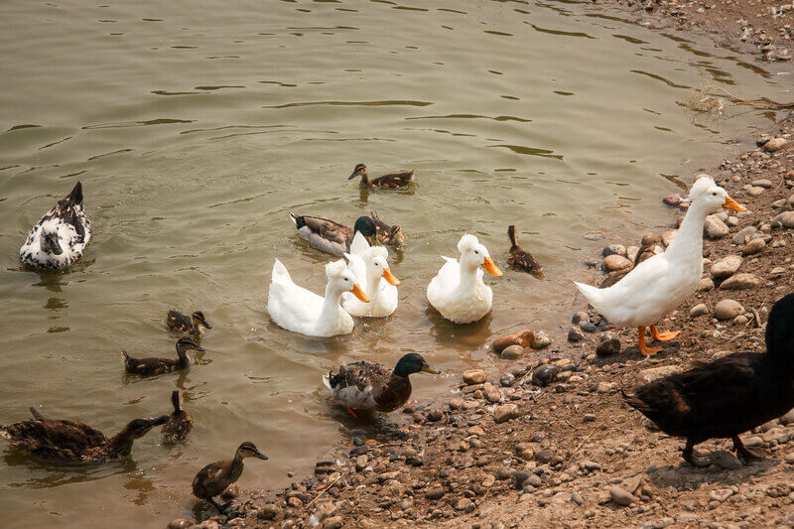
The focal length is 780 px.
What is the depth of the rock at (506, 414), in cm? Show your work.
Edge pixels: (492, 416), (519, 409)
Real span ≈ 24.9 cm
Span in pixels = √((519 − 492)² + (416 − 409)²) = 28 px
Depth = focal length × real span ÷ span in pixels = 780 × 24.9 ÷ 28 = 693.6 cm
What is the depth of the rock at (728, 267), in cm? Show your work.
Edge pixels: (710, 275), (743, 258)
Real span ≈ 39.7 cm
Span in pixels = √((743 − 710)² + (275 − 258)²) = 37 px
Depth = focal length × real span ÷ span in pixels = 780 × 39.7 ÷ 37 = 836.9 cm
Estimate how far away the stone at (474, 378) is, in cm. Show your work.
Edge pixels: (462, 378), (486, 375)
Real span ≈ 25.2 cm
Span in pixels = √((486 − 462)² + (378 − 375)²) = 24 px
Depth = focal length × real span ÷ span in pixels = 780 × 25.2 ÷ 24 = 819.0 cm
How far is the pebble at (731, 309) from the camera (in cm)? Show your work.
Edge pixels: (713, 310), (745, 310)
Real span ≈ 31.1 cm
Span in pixels = 745 − 713 = 32 px
Depth = focal length × real span ÷ span in pixels = 780 × 31.1 ÷ 32 = 758.1 cm
